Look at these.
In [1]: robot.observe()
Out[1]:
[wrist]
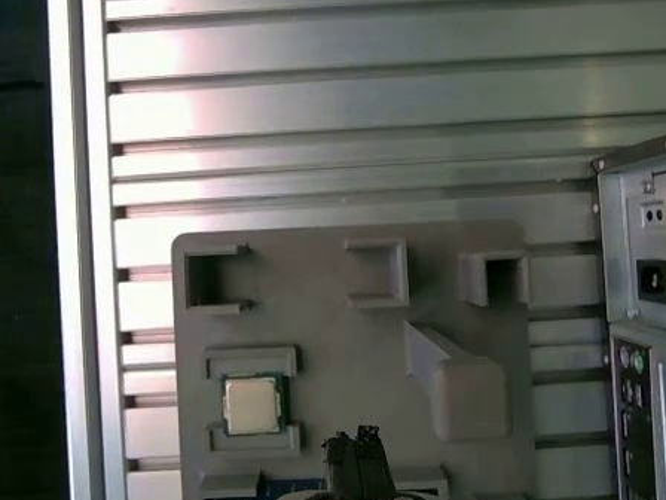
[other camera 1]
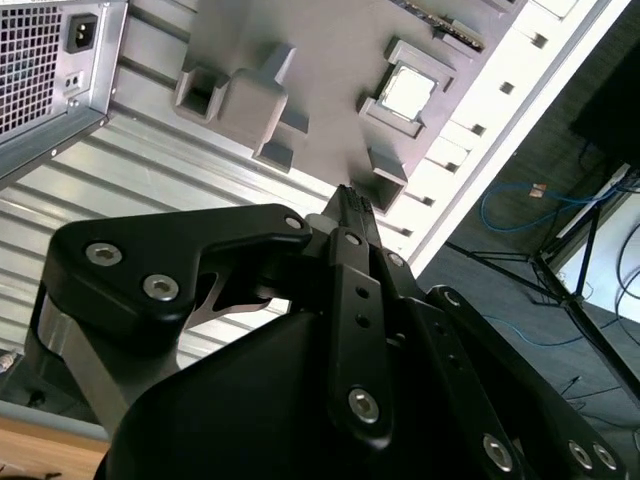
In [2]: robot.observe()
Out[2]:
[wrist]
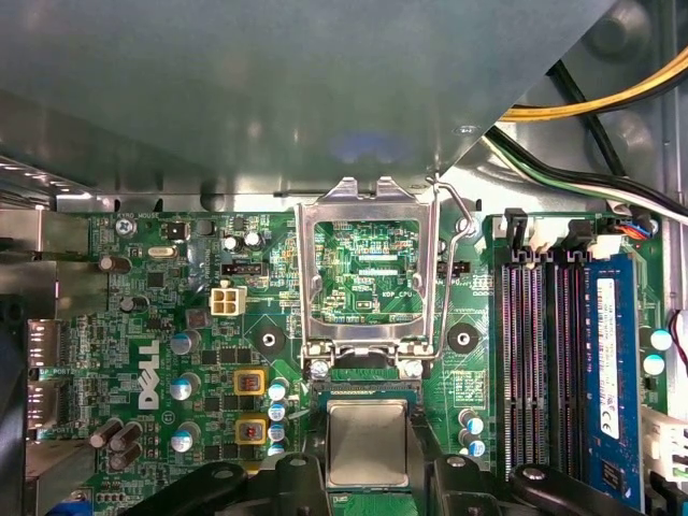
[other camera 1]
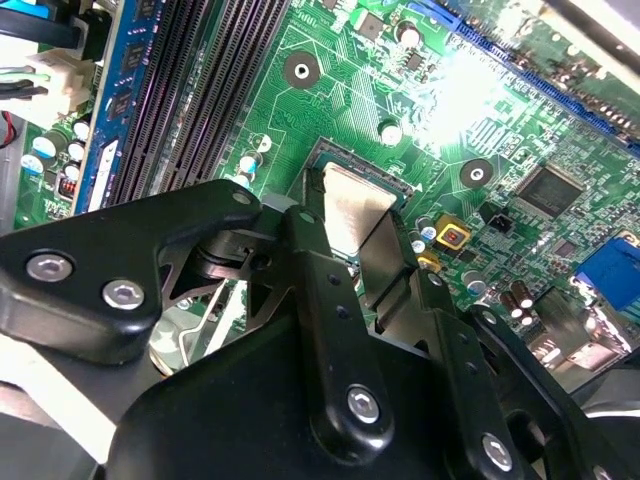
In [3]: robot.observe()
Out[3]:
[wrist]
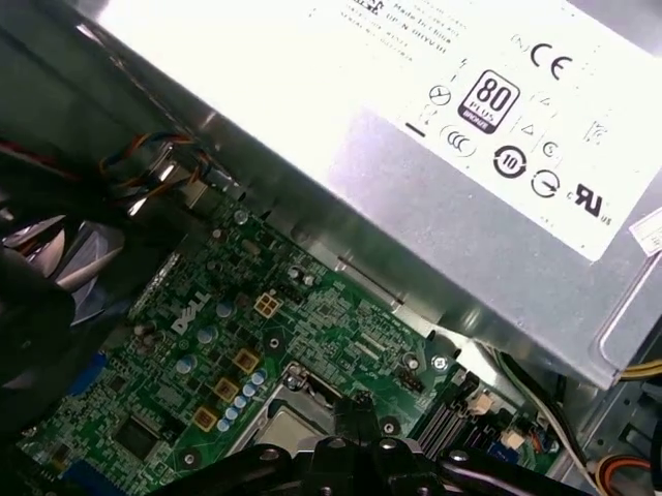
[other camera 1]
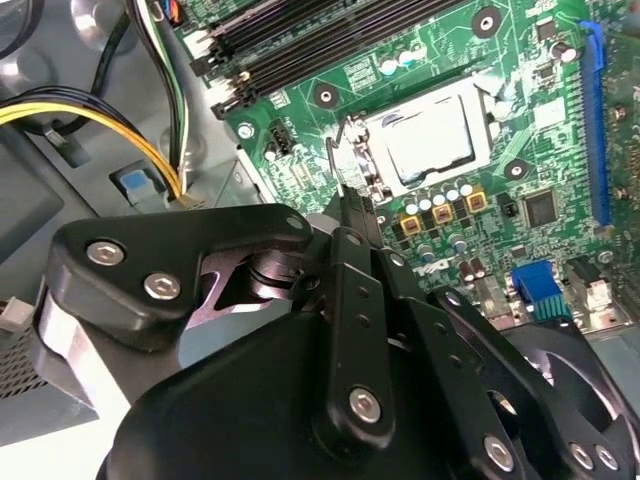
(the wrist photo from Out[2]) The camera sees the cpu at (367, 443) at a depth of 15.6 cm.
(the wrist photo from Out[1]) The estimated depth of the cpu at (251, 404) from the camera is 35.2 cm.
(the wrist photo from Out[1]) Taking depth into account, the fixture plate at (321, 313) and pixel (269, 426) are 7.4 cm apart.
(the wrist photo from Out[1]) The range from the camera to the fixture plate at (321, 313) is 36.6 cm.
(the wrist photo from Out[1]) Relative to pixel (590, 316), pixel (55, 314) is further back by 87.0 cm.
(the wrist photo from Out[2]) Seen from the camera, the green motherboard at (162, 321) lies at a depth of 16.5 cm.
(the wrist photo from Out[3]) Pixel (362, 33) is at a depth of 8.6 cm.
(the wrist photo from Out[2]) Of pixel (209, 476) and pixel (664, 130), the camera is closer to pixel (209, 476).
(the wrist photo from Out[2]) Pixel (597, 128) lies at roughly 17.8 cm from the camera.
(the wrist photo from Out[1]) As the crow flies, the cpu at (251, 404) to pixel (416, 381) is 10.2 cm.
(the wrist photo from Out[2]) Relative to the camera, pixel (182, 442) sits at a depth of 15.5 cm.
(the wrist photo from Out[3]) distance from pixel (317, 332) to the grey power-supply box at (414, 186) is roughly 15.2 cm
